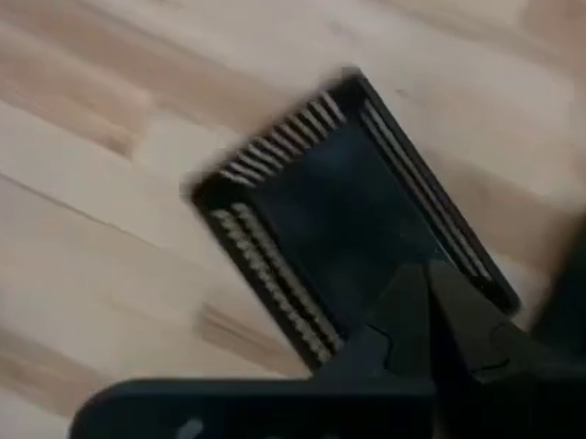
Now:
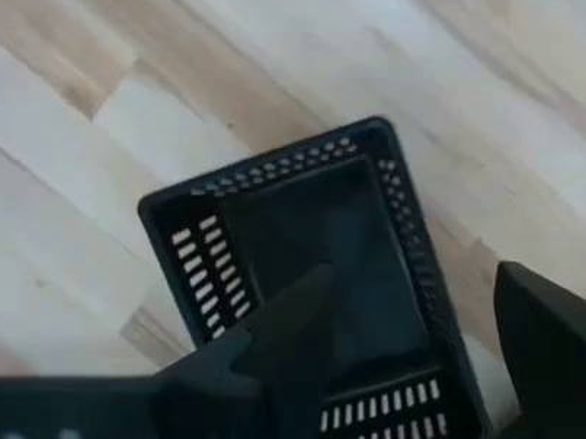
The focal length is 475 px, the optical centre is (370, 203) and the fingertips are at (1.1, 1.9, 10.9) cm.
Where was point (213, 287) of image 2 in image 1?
[263, 259]
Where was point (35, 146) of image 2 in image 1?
[90, 193]
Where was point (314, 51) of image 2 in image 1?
[294, 54]
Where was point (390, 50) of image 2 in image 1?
[351, 35]
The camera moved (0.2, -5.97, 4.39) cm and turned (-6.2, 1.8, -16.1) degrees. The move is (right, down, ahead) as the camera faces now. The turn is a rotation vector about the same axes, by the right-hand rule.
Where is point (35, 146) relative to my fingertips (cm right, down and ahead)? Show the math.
Match in image 1: (90, 193)
Lens distortion: small
With the camera's turn undone = (90, 193) rotated by (6.2, -1.8, 16.1) degrees = (86, 59)
Disparity in y = 59 − 146 = -87 px
Pixels from centre = 59 − 203 = -144 px
Depth = (focal length × move down − pixels from centre × move ahead) / disparity = (475 × (-5.97) − (-144) × 4.39) / (-87) = (-2835.75 − (-632.16)) / (-87) = -2203.59 / (-87) = 25.3 cm
Right of the camera ≈ -18.1 cm
Down from the camera ≈ -3.1 cm
Offset = (right, down, depth) − fingertips = (-18.1, -3.1, 25.3) − (1.1, 1.9, 10.9) = (-19.2, -5.0, 14.4) cm
Between the fingers? no
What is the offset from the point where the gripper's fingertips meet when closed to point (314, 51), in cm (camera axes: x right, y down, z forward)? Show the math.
Match in image 1: (294, 54)
Lens distortion: small
With the camera's turn undone = (294, 54) rotated by (6.2, -1.8, 16.1) degrees = (329, -23)
Disparity in y = -23 − 51 = -74 px
Pixels from centre = -23 − 203 = -226 px
Depth = (focal length × move down − pixels from centre × move ahead) / disparity = (475 × (-5.97) − (-226) × 4.39) / (-74) = (-2835.75 − (-992.14)) / (-74) = -1843.61 / (-74) = 24.9 cm
Right of the camera = (x − centre x) × depth / focal length = (314 − 370) × 24.9 / 475 = -2.9 cm
Down from the camera = (y − centre y) × depth / focal length = (51 − 203) × 24.9 / 475 = -8.0 cm
Offset = (right, down, depth) − fingertips = (-2.9, -8.0, 24.9) − (1.1, 1.9, 10.9) = (-4.0, -9.9, 14.0) cm
Between the fingers? no
